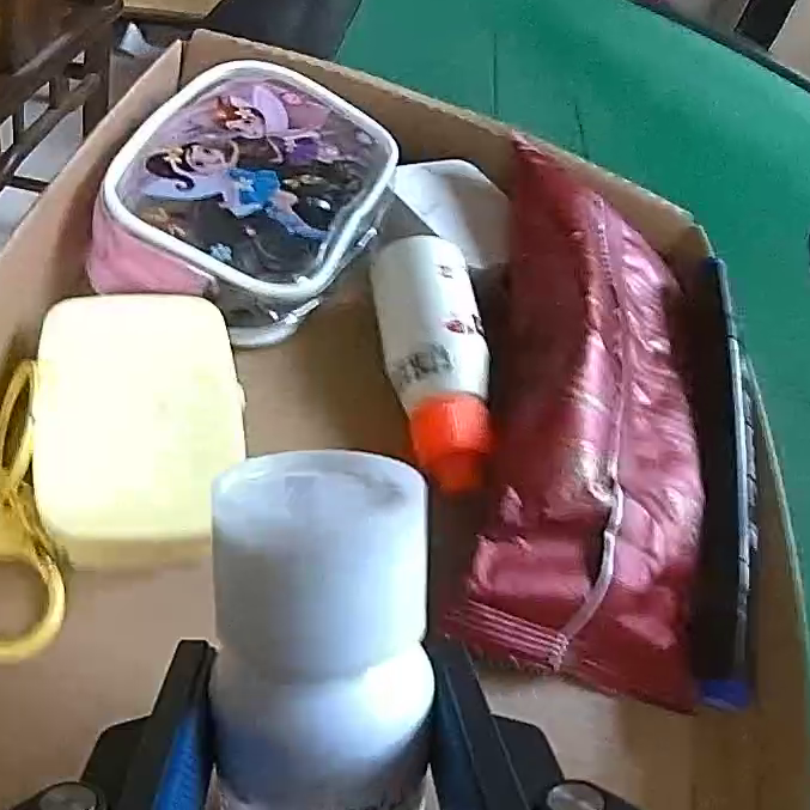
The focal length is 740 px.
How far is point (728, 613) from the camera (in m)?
0.17
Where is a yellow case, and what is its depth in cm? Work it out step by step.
Pixel: (135, 396)
Edges: (32, 434), (241, 427)
Size in the image = sqrt((241 - 32)^2 + (434 - 427)^2) = 209 px
True size ≈ 4.6 cm
Distance from the camera = focal length * true size / size in the image = 740 * 4.6 / 209 = 16.3 cm
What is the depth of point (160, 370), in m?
0.16
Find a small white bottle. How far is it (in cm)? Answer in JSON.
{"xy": [322, 677], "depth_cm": 9.4}
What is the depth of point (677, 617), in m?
0.17
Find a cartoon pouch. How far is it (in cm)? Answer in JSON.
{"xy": [249, 192], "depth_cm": 18.9}
